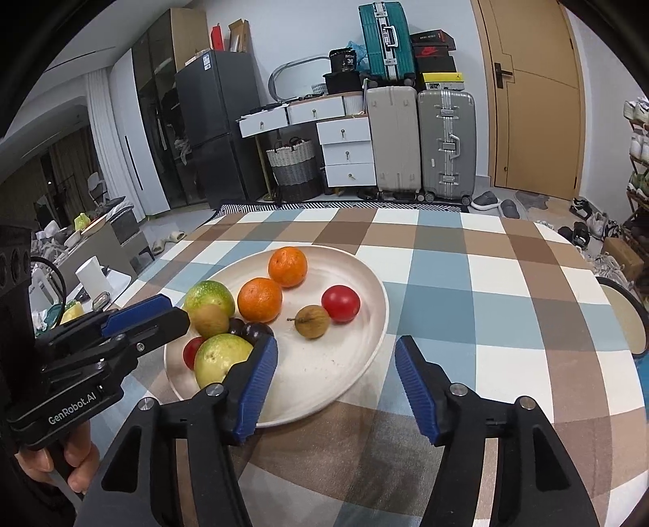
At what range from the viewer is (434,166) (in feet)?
5.18

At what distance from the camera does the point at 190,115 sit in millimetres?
1708

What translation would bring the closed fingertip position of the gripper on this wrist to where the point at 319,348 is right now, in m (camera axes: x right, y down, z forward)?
(-0.014, 0.019, 0.067)

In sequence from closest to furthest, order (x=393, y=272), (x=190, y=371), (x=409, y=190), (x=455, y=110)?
(x=190, y=371)
(x=393, y=272)
(x=455, y=110)
(x=409, y=190)

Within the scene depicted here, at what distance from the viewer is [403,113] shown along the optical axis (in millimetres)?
1476

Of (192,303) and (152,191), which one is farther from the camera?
(152,191)

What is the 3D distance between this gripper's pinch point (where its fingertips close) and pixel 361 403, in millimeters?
58

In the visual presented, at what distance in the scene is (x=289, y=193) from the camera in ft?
7.06

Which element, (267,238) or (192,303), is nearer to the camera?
(192,303)

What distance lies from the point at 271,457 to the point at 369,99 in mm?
2034

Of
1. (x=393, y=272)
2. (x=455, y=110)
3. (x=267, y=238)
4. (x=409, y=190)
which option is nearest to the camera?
(x=393, y=272)

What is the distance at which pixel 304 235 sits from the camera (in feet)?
1.22

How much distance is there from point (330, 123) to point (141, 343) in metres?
2.07

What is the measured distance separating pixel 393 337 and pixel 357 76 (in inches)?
86.22

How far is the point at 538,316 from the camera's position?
0.582ft

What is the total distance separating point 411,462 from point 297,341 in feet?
0.43

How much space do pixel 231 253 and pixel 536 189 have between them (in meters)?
2.74

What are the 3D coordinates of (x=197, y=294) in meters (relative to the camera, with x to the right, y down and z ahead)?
(-0.125, 0.013, 0.201)

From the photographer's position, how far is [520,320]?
0.593 feet

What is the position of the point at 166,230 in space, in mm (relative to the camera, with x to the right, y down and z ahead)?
(-1980, -582, 2362)

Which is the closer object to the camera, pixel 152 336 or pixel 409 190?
pixel 152 336

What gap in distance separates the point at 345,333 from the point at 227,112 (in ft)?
7.65

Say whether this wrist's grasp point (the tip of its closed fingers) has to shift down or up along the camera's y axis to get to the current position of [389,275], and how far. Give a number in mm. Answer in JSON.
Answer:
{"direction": "up", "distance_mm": 42}

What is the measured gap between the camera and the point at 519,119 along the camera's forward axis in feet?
4.72

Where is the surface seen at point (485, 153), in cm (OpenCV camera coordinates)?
(137.8, -117.5, 177.8)

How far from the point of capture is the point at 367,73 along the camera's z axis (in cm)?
151.9

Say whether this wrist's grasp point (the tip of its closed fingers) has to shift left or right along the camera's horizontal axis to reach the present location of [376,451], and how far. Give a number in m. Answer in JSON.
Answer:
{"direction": "right", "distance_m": 0.024}
